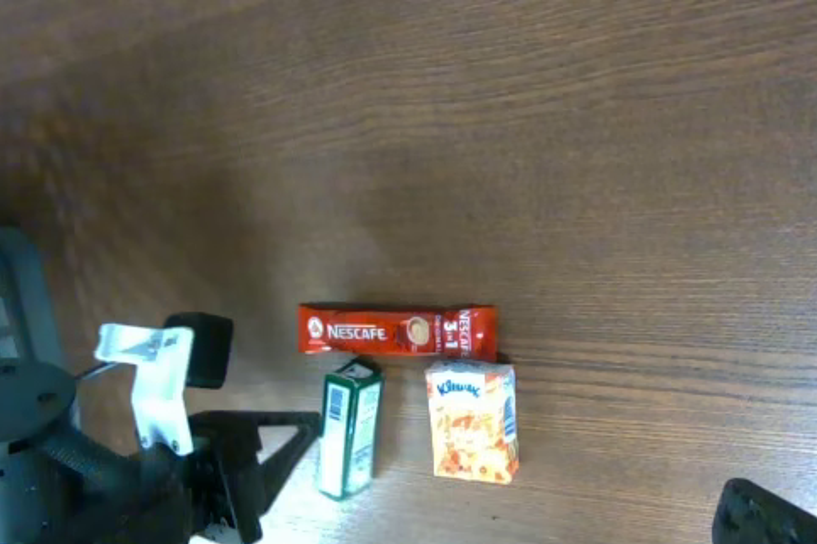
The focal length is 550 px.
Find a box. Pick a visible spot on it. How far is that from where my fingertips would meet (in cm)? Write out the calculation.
Where the fingertips would meet: pixel (448, 505), depth ≈ 9.5 cm
Box: pixel (355, 382), depth ≈ 37.1 cm
Ahead = object depth - fingertip depth = 37.1 - 9.5 = 27.6 cm
Right of the fingertips ≈ -6.3 cm
Down from the fingertips ≈ 1.8 cm
Total distance = sqrt(ahead^2 + right^2 + down^2) = sqrt(27.6^2 + (-6.3)^2 + 1.8^2) = 28.4 cm
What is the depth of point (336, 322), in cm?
38.9
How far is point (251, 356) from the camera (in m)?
0.442
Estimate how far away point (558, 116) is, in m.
0.313
